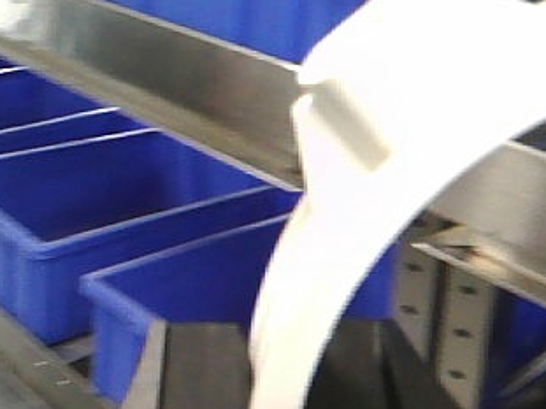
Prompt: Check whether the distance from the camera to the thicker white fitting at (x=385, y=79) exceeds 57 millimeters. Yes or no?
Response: yes

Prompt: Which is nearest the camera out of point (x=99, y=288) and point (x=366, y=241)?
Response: Checking point (x=99, y=288) against point (x=366, y=241), the one with less depth is point (x=366, y=241).

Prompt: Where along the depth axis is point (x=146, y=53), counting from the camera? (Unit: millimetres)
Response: The distance between the camera and point (x=146, y=53) comes out to 798 millimeters.

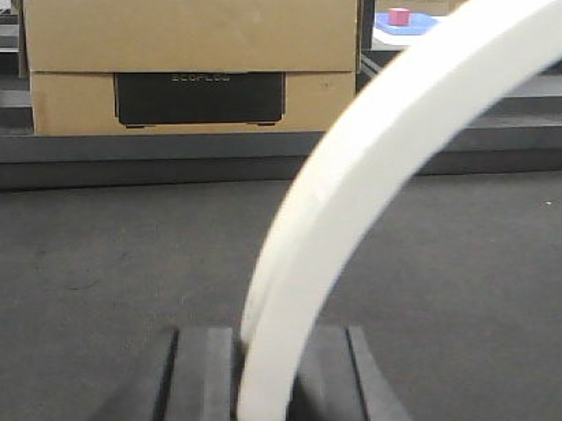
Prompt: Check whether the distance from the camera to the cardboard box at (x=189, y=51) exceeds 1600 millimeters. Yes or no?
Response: no

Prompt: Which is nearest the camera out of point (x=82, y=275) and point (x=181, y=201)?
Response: Checking point (x=82, y=275) against point (x=181, y=201), the one with less depth is point (x=82, y=275).

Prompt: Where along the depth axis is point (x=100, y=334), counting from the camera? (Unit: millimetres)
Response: The distance between the camera and point (x=100, y=334) comes out to 630 millimeters.

